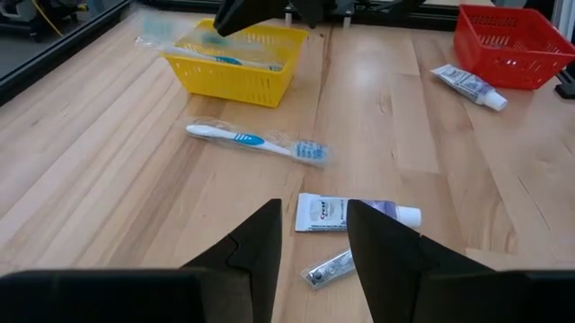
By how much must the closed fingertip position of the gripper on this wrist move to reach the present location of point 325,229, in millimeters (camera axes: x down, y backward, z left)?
(34, -129, -19)

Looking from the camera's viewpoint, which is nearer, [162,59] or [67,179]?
[67,179]

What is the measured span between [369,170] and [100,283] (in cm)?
27.3

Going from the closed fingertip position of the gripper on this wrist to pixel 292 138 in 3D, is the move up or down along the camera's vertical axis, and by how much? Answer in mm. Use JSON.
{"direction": "up", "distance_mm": 47}

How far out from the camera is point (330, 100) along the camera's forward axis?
1.204ft

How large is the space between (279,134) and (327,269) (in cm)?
16.1

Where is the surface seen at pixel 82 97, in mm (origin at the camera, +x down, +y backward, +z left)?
(-85, -368, 265)

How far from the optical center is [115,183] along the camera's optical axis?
0.27 m

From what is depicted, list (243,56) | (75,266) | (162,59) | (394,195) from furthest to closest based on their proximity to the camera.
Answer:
(162,59), (243,56), (394,195), (75,266)

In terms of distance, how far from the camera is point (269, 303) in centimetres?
8.2

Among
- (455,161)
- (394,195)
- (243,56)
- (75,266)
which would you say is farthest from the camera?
(243,56)

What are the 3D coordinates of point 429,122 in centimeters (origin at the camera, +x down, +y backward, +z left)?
(-4.9, -34.1, -16.4)

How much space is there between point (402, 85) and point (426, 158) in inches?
5.39

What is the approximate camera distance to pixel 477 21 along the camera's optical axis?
0.47m

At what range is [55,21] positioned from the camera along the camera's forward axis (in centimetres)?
227.9

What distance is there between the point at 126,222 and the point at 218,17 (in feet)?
0.81

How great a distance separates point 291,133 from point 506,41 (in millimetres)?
423

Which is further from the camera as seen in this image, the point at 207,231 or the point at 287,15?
the point at 287,15

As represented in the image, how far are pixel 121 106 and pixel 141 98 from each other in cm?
2.5

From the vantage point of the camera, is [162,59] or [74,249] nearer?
[74,249]

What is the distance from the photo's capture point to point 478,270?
2.24 inches

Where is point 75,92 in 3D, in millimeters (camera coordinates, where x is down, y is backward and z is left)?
(-93, -375, 279)

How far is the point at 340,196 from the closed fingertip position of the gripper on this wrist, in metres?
0.16

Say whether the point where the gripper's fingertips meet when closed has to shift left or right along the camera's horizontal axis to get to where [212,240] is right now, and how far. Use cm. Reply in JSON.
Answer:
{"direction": "left", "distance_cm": 7.3}

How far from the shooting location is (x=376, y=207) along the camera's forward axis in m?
0.24

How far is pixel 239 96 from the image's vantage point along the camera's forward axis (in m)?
0.35

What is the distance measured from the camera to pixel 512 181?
28.0cm
